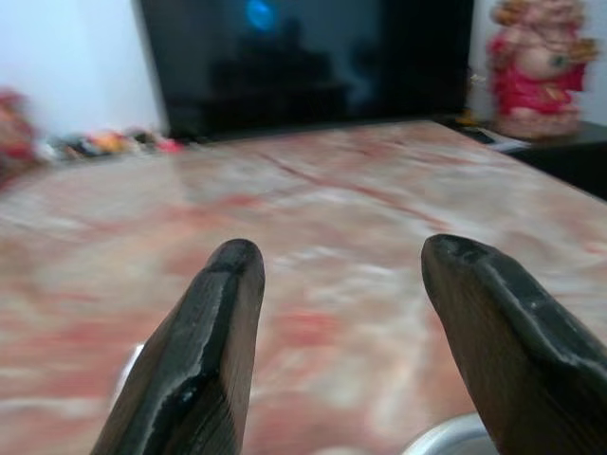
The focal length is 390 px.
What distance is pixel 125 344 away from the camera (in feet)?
0.919

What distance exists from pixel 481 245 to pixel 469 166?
518mm

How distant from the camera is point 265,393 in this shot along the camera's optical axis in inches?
9.05

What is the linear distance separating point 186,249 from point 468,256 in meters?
0.357

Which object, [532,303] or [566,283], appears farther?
[566,283]

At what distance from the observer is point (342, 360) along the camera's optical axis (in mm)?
246

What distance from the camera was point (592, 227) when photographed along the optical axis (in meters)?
0.368

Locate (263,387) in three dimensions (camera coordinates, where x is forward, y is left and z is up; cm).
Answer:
(23.4, 2.4, -9.9)

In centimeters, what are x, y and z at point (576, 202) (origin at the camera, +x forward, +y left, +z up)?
(41.9, -30.3, 2.6)

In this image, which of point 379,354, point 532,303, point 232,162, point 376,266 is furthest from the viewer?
point 232,162

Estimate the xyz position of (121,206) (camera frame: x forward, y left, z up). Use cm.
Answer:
(53.9, 25.4, 2.7)

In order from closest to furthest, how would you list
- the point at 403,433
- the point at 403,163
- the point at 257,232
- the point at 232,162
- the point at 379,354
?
the point at 403,433
the point at 379,354
the point at 257,232
the point at 403,163
the point at 232,162

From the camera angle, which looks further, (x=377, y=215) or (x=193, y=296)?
(x=377, y=215)

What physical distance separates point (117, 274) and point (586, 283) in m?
0.406

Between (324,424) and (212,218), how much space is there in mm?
309

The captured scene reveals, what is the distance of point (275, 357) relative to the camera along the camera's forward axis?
25.4 centimetres

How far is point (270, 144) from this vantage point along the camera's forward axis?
83.4cm

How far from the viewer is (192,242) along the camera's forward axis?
416 mm

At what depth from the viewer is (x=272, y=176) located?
23.19 inches

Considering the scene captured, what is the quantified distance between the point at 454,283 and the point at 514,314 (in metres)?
0.021

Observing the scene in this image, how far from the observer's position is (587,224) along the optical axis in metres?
0.374

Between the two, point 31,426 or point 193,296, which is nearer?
point 193,296

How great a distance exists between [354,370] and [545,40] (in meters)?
1.291
